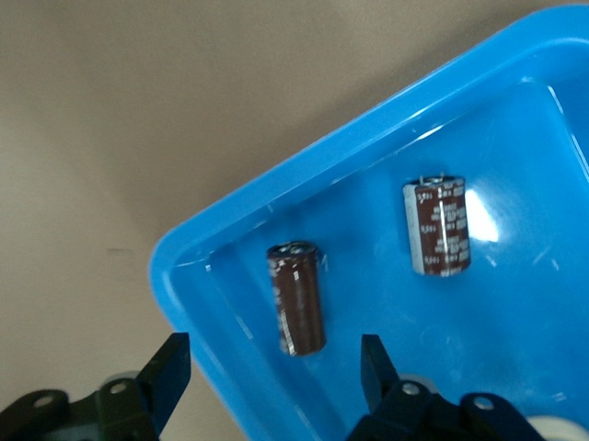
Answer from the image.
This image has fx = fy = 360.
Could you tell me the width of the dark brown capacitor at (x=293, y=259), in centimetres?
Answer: 2.4 cm
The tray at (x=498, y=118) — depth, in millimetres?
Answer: 180 mm
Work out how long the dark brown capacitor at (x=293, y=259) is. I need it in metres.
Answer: 0.066 m
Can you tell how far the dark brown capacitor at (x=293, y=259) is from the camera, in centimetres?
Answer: 19.3 cm
